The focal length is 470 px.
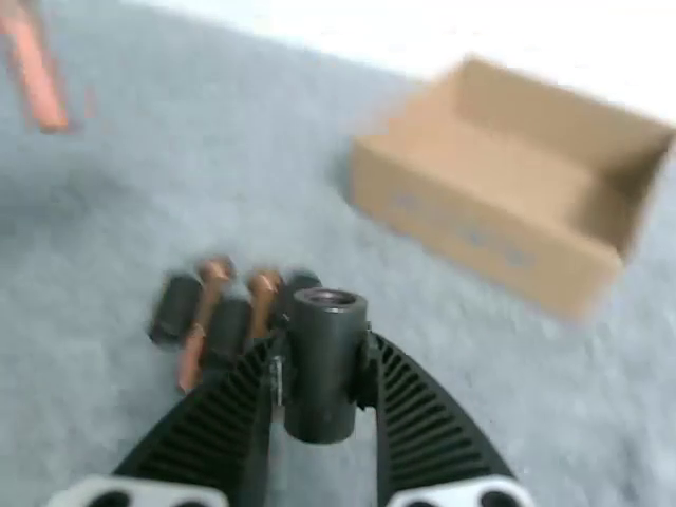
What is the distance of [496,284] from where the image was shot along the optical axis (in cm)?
27.0

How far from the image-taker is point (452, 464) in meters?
0.08

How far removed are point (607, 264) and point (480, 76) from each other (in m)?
0.20

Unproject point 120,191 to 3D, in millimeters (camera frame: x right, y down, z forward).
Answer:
(-148, -40, 308)

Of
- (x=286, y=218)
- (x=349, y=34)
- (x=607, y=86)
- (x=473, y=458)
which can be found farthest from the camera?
(x=349, y=34)

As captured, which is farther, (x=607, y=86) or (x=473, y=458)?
(x=607, y=86)

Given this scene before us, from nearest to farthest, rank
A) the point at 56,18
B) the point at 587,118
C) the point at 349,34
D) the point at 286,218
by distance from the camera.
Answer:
the point at 286,218
the point at 587,118
the point at 349,34
the point at 56,18

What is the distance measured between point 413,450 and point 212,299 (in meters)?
0.18

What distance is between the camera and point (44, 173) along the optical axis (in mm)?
316

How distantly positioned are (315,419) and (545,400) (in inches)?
5.93

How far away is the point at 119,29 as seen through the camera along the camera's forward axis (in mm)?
473

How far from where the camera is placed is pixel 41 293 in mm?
252

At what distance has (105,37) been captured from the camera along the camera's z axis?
1.510 ft

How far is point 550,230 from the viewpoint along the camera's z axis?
23.3cm

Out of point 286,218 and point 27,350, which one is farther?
point 286,218

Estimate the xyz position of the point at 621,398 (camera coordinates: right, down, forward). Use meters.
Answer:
(0.130, 0.070, 0.230)

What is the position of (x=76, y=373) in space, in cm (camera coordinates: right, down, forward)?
(-12.8, 5.6, 22.3)

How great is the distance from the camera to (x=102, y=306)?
24.9cm

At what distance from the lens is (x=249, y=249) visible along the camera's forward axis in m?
0.28

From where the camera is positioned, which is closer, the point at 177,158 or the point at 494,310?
the point at 494,310

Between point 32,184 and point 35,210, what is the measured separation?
0.03 metres

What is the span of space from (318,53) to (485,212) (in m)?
0.29

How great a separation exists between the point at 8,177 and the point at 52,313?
12.7 cm
